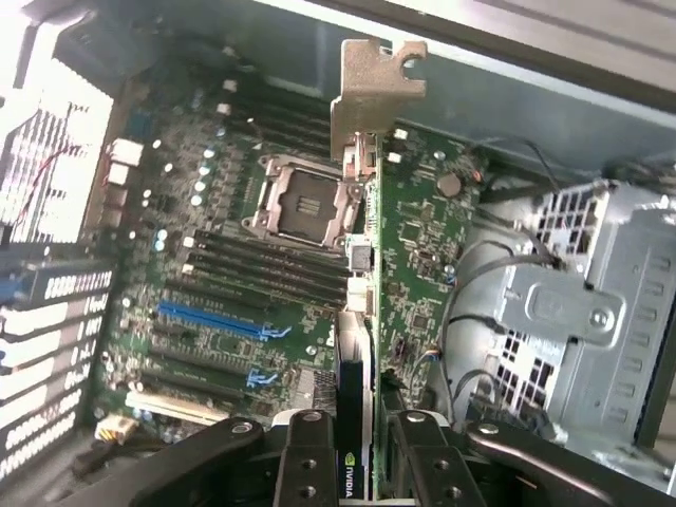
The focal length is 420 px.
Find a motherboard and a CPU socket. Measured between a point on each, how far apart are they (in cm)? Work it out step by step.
Motherboard: at (243, 219), depth: about 35.9 cm
CPU socket: at (308, 206), depth: about 36.0 cm
Offset in the image plane: about 5.7 cm
Depth offset = 36.0 - 35.9 = 0.1 cm
Total distance = sqrt(offset in the image plane^2 + depth offset^2) = sqrt(5.7^2 + 0.1^2) = 5.7 cm
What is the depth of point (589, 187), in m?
0.318
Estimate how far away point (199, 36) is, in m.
0.296
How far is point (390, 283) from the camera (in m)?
0.367
